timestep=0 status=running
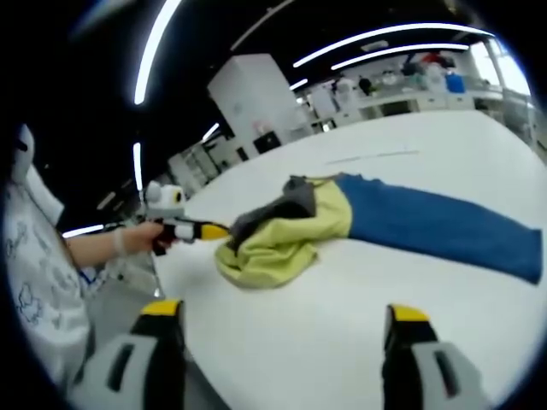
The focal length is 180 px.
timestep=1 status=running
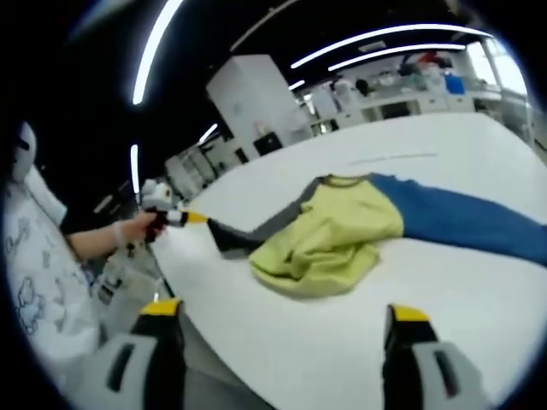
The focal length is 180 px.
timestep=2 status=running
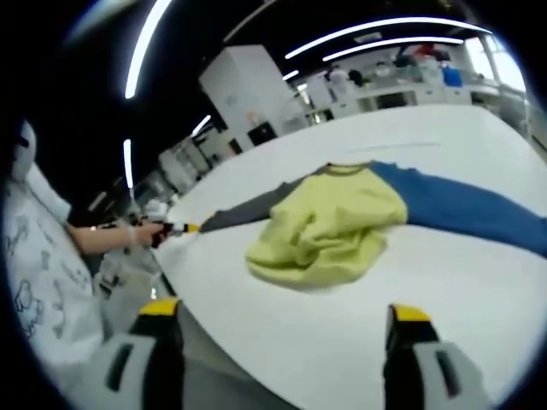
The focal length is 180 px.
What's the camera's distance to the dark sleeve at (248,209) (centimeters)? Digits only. 51.2
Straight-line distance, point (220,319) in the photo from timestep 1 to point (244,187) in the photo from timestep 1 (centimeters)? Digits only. 75.1
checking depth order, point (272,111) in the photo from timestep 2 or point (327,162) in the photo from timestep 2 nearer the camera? point (327,162) in the photo from timestep 2
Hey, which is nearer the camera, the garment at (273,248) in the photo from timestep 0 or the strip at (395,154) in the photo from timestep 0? garment
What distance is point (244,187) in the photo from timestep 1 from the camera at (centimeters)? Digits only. 92.3
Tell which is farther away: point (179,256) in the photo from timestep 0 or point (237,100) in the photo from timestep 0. point (237,100) in the photo from timestep 0
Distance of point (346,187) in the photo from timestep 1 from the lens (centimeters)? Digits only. 39.8
